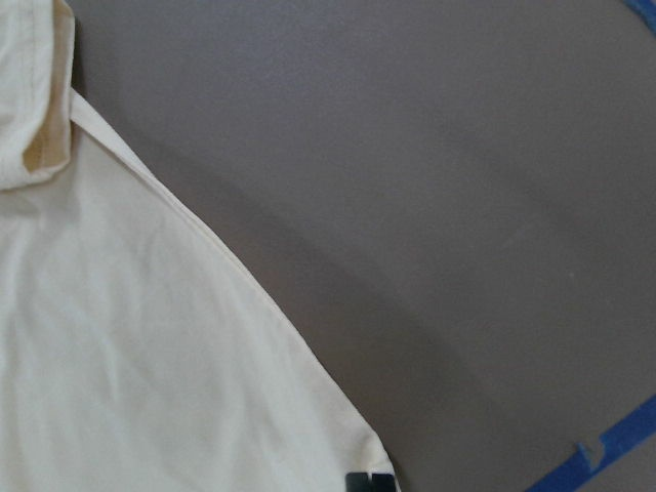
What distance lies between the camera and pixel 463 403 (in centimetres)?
18.7

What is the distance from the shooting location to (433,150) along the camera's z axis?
19.7cm

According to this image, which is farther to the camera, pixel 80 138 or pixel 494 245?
pixel 80 138

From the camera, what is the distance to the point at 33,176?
0.220 meters

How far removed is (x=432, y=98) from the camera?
19.9cm

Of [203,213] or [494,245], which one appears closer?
[494,245]

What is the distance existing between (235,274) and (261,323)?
0.025 meters

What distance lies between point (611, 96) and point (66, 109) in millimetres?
239

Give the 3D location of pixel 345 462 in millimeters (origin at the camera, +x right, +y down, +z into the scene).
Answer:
(6, 82, 179)

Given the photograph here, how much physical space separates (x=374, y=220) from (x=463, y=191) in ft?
0.125

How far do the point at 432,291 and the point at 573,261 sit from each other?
5.5cm

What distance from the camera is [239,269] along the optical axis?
207mm

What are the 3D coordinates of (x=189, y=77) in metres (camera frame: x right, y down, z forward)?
(-0.065, -0.078, 0.220)

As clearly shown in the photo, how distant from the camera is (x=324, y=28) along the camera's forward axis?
0.689ft

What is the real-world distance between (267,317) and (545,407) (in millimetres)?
115

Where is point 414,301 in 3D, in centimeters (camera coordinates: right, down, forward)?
(3.5, 2.3, 19.4)

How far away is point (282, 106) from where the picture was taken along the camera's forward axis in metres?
0.211

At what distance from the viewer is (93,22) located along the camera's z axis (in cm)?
23.3

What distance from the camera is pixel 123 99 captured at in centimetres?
22.6

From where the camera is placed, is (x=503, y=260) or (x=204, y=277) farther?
(x=204, y=277)

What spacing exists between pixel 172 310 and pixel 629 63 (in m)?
0.214
